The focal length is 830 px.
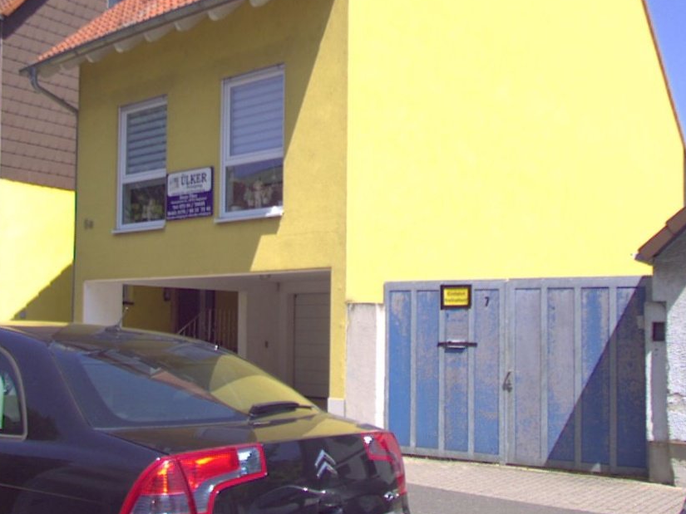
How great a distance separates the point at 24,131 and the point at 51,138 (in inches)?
23.7

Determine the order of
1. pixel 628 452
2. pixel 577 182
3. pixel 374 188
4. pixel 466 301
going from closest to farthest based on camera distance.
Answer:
pixel 628 452
pixel 466 301
pixel 374 188
pixel 577 182

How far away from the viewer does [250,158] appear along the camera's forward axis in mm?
11599

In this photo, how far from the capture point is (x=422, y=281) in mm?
11569

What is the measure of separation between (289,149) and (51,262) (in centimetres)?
732

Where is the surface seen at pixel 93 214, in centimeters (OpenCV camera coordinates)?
(-406, -67, 1320)

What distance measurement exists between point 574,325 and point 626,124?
424 inches

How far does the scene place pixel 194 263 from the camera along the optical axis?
11.7 metres

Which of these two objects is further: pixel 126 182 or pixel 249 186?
pixel 126 182

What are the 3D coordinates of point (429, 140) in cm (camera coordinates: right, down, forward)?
(118, -157, 1188)

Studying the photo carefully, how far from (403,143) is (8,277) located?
324 inches

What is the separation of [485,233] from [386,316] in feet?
11.7

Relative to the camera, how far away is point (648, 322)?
335 inches

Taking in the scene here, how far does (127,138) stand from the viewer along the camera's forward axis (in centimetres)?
1305

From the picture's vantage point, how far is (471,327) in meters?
9.56

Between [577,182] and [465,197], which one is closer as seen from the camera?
[465,197]

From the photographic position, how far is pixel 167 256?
39.6 ft

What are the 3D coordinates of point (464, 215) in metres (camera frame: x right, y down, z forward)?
(1.77, -0.59, 12.60)

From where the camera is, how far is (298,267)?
1059cm

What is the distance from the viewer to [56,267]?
16.0 m

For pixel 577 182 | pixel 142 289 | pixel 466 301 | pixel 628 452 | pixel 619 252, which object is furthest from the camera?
pixel 619 252

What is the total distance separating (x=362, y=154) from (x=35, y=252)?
8091mm

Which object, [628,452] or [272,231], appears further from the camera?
[272,231]
